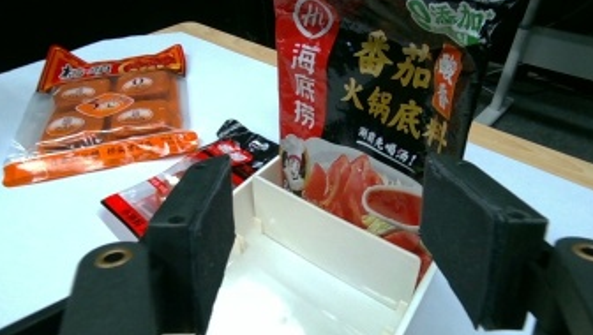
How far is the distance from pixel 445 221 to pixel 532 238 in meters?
0.021

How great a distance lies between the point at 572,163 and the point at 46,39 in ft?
4.334

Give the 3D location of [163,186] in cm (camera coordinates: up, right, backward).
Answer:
(-1.5, -11.3, -32.6)

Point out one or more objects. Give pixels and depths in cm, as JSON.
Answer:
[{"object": "white plastic box", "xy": [311, 244], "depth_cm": 27.4}]

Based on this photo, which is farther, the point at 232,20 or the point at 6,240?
the point at 232,20

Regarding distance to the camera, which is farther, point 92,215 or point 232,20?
point 232,20

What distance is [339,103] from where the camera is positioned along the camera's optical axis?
23.4cm

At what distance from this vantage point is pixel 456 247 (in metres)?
0.084

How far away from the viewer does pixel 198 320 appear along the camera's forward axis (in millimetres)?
73

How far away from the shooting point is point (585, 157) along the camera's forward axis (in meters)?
1.456

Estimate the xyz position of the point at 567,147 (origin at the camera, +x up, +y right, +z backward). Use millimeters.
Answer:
(81, 1070, -1505)

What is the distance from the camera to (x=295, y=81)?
0.252m

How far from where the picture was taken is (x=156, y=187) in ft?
1.071

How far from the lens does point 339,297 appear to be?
10.44 inches

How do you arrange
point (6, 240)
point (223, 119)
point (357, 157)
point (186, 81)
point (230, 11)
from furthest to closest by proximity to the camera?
point (230, 11)
point (186, 81)
point (223, 119)
point (6, 240)
point (357, 157)

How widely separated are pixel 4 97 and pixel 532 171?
61.9 centimetres

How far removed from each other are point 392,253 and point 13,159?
371mm

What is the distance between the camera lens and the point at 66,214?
1.085ft
